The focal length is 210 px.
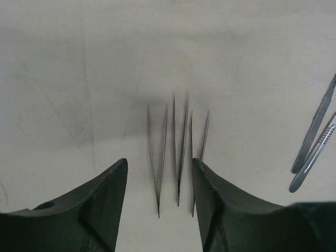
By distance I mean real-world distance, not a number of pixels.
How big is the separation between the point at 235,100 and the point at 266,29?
0.065 metres

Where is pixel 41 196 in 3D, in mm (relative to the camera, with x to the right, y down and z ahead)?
(-139, 74, 216)

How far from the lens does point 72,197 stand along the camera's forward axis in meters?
0.082

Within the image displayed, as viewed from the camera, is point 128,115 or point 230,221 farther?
point 128,115

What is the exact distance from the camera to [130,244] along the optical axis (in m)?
0.259

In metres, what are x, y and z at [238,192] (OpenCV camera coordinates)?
(0.028, 0.028, 0.086)

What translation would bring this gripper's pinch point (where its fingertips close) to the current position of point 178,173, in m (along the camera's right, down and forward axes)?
(0.016, 0.025, 0.074)

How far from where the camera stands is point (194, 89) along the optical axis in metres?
0.187

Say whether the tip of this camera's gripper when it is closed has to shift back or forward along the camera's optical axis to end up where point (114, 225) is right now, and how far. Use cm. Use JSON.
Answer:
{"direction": "back", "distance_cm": 3.7}

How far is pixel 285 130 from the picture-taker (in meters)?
0.216

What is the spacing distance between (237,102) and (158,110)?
0.249 feet

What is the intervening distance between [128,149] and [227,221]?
0.151m

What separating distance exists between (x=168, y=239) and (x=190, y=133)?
0.152 m

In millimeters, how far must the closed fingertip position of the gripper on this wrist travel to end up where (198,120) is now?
70

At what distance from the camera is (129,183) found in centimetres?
22.2

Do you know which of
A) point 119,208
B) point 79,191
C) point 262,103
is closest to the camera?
point 79,191

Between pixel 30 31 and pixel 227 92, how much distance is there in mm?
169

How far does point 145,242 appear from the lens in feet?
0.854

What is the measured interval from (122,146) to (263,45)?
15.9cm

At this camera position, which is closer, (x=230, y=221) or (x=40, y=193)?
(x=230, y=221)

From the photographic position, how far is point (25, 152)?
19.4 cm

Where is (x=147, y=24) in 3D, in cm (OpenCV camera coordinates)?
(-1.9, -8.2, 16.1)

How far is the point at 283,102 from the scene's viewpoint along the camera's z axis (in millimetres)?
203

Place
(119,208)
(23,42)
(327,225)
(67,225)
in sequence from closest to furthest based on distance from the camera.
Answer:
(327,225) < (67,225) < (119,208) < (23,42)

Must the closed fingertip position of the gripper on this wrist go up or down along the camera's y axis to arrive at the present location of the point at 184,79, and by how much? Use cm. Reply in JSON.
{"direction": "up", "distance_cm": 6.7}

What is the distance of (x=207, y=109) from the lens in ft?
0.644

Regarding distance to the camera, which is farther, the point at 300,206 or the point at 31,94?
the point at 31,94
